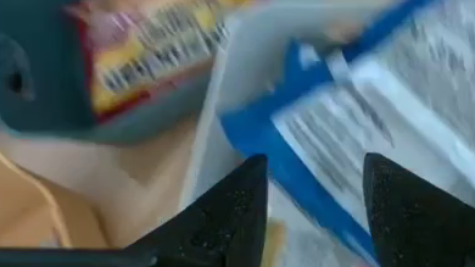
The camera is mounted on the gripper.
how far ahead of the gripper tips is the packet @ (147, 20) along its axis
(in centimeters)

That'd be 15.0 centimeters.

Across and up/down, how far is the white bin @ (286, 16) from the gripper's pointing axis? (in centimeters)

Move the gripper 0.6 centimeters to the left and 2.8 centimeters up.

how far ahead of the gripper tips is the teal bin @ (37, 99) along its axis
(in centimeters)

That'd be 13.0 centimeters.

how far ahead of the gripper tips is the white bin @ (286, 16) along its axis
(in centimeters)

That'd be 9.9 centimeters.

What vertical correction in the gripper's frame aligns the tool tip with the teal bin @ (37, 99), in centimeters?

The TCP, moving up or down in the gripper frame to center on the teal bin @ (37, 99), needs to go 2.7 centimeters down.

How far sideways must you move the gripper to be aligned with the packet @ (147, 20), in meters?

About 0.092 meters to the left.

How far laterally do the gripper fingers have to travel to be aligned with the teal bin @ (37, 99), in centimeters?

15.9 centimeters to the left, more or less.

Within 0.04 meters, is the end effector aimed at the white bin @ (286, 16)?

yep

